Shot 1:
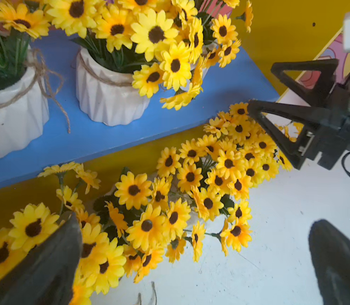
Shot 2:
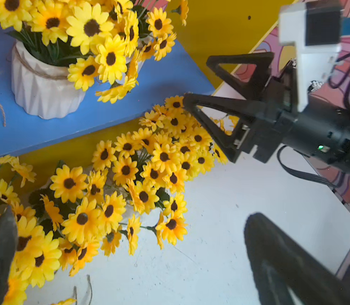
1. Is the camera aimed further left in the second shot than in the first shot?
no
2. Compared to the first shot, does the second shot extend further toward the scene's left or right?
right
